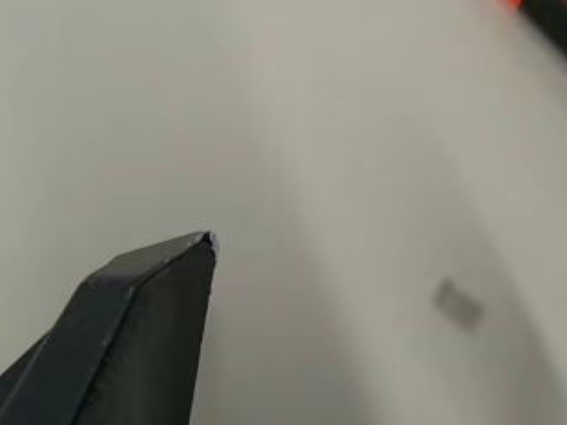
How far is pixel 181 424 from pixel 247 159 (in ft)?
0.293

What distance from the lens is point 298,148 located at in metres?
0.171

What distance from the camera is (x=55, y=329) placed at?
7.3cm

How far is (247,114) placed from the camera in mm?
175

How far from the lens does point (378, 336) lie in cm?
14.5

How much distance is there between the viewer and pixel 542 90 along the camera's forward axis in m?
0.188

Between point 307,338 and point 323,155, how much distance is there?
4.7cm

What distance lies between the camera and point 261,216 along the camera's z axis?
159 mm

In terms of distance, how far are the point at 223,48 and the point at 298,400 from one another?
95mm

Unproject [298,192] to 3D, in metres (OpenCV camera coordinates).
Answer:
(0.004, -0.004, 0.164)

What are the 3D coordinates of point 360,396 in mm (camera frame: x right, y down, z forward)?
(15, 35, 137)

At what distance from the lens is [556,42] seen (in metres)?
0.199

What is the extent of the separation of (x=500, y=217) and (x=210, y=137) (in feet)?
0.228

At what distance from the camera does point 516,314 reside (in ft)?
0.492

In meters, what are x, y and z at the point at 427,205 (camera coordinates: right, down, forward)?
(0.033, -0.002, 0.164)

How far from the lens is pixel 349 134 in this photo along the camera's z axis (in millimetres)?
175
